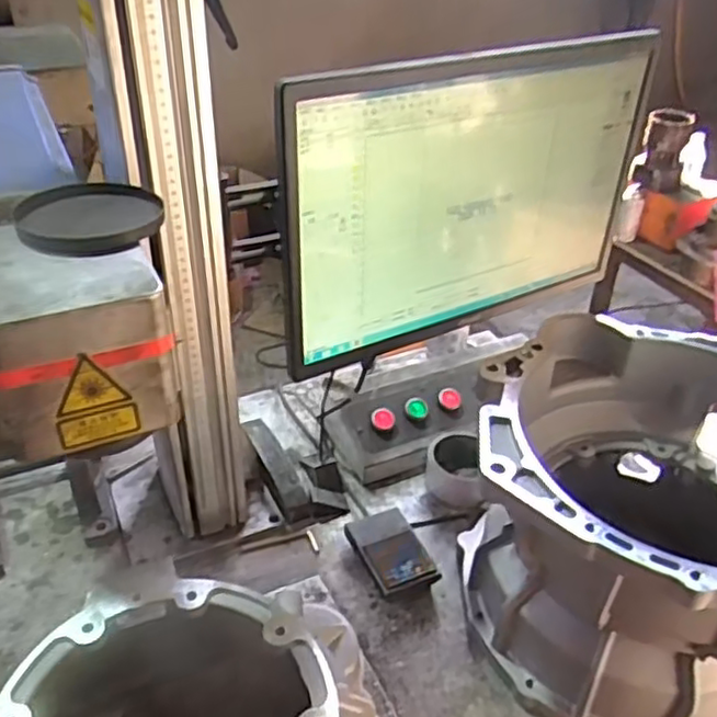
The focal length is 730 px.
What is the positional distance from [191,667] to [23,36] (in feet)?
3.882

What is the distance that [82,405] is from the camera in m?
0.411

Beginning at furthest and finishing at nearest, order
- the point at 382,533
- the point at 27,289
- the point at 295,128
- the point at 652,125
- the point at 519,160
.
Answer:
the point at 652,125 > the point at 382,533 > the point at 519,160 > the point at 295,128 > the point at 27,289

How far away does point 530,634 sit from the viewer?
658 millimetres

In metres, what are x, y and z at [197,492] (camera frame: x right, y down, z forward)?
(-0.173, 0.144, 0.779)

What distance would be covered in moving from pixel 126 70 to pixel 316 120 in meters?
0.148

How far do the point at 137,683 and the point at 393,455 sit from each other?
0.392m

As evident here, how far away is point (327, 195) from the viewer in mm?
632

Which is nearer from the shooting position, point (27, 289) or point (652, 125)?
point (27, 289)

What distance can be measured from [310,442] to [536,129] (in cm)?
47.5

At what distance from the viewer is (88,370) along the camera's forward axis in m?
0.402

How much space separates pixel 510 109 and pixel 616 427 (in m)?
0.351

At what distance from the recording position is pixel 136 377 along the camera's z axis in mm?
418

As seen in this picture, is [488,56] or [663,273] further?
[663,273]

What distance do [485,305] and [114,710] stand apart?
0.550m

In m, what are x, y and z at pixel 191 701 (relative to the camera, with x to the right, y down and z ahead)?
(-0.153, 0.313, 0.663)

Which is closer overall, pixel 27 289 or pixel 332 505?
pixel 27 289

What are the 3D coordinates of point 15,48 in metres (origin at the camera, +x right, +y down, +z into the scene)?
(-0.621, -0.561, 1.314)

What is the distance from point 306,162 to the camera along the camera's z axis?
1.968 feet

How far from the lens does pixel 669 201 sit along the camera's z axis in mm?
2108

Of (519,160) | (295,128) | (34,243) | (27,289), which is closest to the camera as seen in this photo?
(27,289)

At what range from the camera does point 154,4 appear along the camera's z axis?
19.81 inches

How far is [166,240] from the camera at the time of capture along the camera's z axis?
0.602 metres
